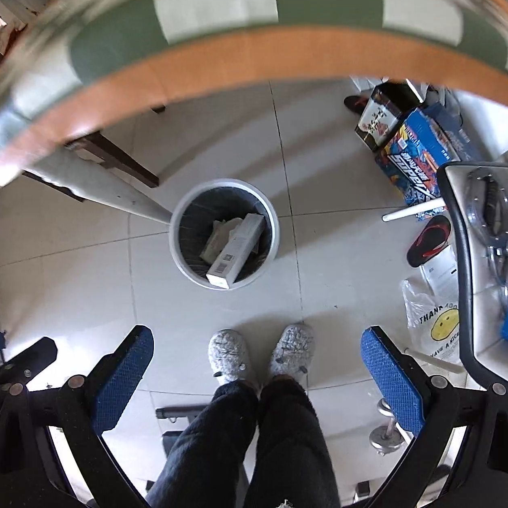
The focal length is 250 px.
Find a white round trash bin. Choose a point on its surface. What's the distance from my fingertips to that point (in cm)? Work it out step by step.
Where the fingertips would meet: at (258, 325), depth ≈ 12.9 cm
White round trash bin: at (221, 199), depth ≈ 63.2 cm
Ahead = object depth - fingertip depth = 63.2 - 12.9 = 50.3 cm
Right of the fingertips ≈ -9.0 cm
Down from the fingertips ≈ -18.3 cm
Straight-line distance = √(ahead² + right² + down²) = √(50.3² + (-9.0)² + (-18.3)²) = 54.3 cm
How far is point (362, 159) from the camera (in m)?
0.802
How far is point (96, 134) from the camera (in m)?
0.488
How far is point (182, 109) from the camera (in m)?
0.884
